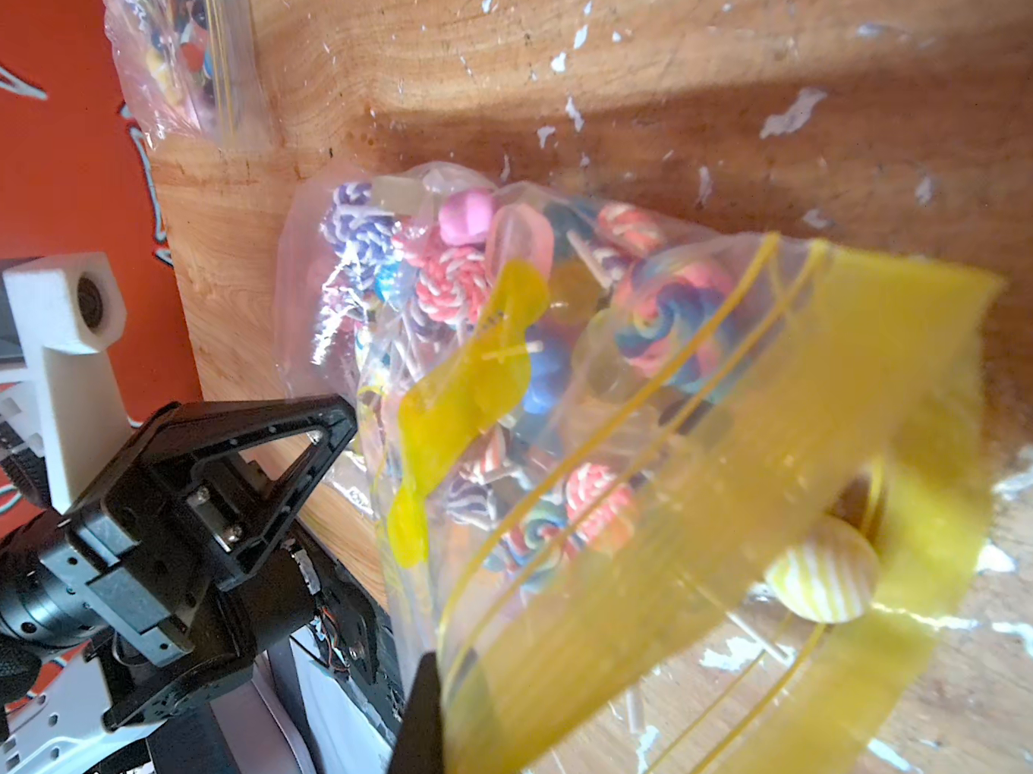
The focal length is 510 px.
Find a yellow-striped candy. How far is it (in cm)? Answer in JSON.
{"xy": [823, 577], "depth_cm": 10.2}
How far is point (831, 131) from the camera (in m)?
0.100
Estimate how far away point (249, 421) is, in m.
0.216
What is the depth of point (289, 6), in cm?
23.8
